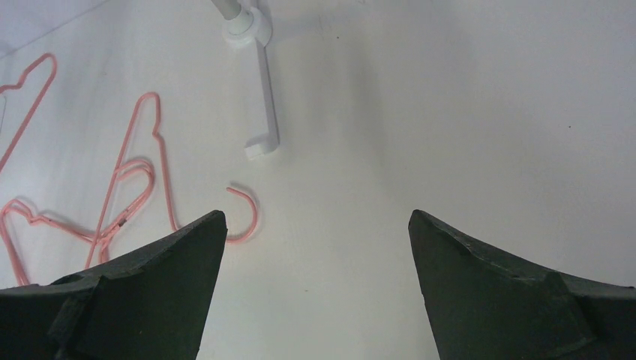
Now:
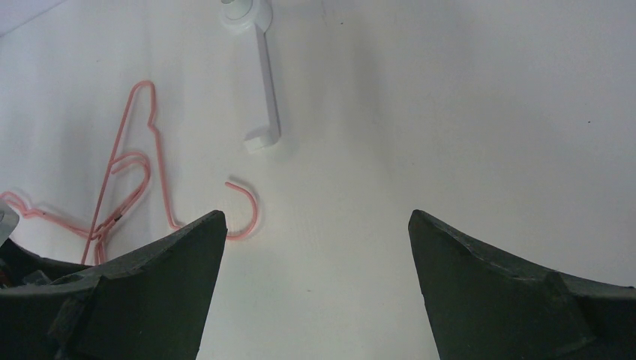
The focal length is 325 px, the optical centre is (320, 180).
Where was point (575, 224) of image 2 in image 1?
[558, 223]
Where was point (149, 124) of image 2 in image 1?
[154, 133]
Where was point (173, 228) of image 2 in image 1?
[175, 230]
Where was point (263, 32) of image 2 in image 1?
[263, 46]
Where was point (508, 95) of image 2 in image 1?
[493, 103]
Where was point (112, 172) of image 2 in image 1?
[118, 178]
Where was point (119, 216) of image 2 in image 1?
[124, 221]
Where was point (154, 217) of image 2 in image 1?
[157, 222]
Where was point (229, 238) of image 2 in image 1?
[229, 240]
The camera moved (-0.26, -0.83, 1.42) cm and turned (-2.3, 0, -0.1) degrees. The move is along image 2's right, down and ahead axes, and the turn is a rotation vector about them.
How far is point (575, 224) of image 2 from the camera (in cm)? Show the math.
Same point in image 1: (558, 223)
Lens distortion: small
With the camera's turn undone = (558, 223) rotated by (2.3, 0, 0.1) degrees = (557, 210)
Shift in x = 557 - 575 = -18 px
Pixels from centre = 557 - 320 = 237 px
Depth = (focal length * move right - pixels from centre * move ahead) / shift = (325 * (-0.26) - 237 * 1.42) / (-18) = (-84.5 - 336.54) / (-18) = -421.04 / (-18) = 23.4 cm
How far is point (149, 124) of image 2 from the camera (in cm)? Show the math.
Same point in image 1: (154, 133)
Lens distortion: small
With the camera's turn undone = (154, 133) rotated by (2.3, 0, 0.1) degrees = (153, 119)
Shift in y = 119 - 124 = -5 px, too small to triangulate
Estimated depth ~ 39.9 cm
